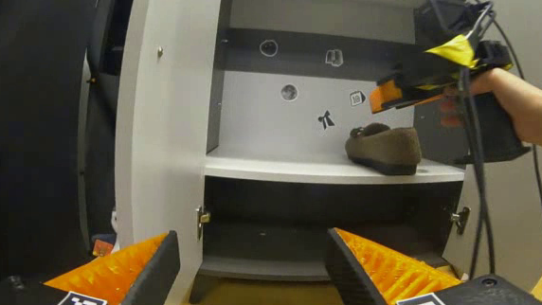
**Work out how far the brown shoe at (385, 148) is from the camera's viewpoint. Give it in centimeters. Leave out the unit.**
49.0

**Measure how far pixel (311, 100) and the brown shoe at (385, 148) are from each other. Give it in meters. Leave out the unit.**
0.296

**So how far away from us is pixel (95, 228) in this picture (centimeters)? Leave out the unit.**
107.4

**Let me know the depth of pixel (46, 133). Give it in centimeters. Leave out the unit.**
79.2

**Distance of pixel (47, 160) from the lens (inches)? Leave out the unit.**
31.8

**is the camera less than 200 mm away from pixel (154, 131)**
no

